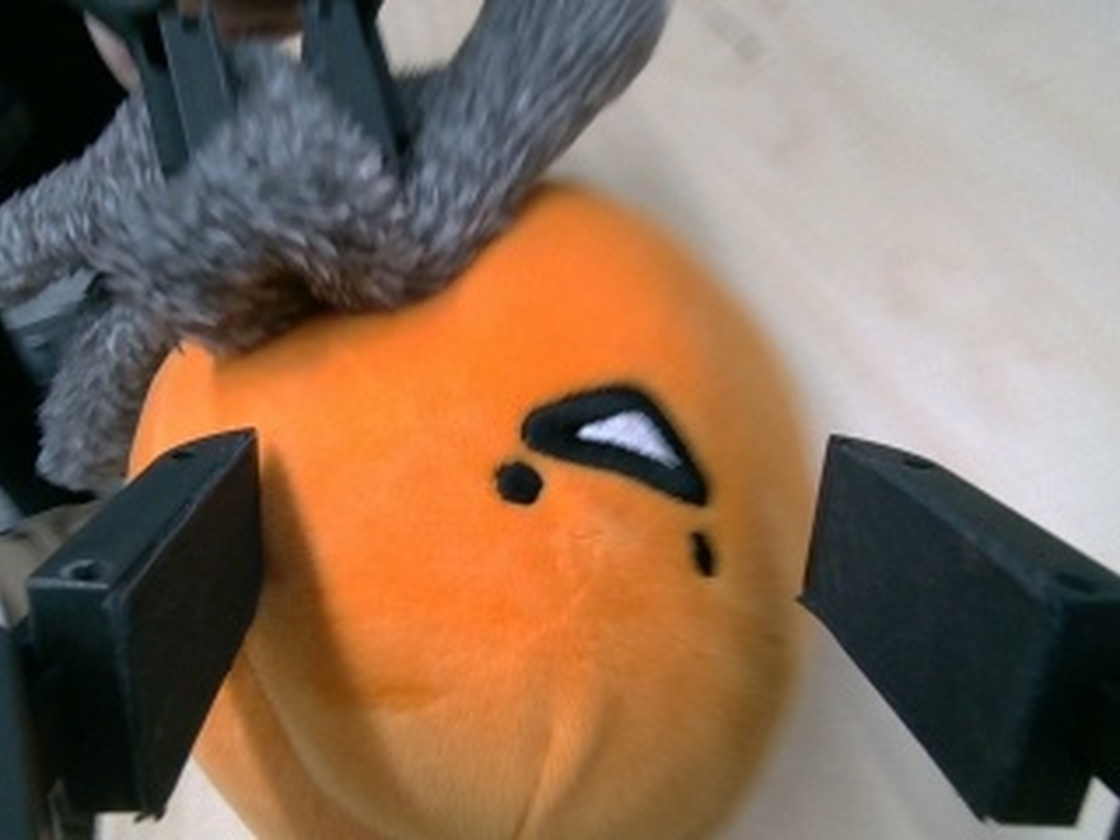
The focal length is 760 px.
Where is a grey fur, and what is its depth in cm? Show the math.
Pixel: (285, 232)
Edge pixels: (240, 47), (396, 305)
Size in the image = √((396 - 240)² + (305 - 47)²) = 301 px
Physical size ≈ 5.0 cm
Depth = focal length · physical size / size in the image = 760 · 5.0 / 301 = 12.6 cm
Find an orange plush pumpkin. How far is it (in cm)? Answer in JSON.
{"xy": [509, 677], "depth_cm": 10.8}
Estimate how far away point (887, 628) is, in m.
0.083
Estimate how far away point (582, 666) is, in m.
0.109
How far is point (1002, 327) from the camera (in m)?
0.204
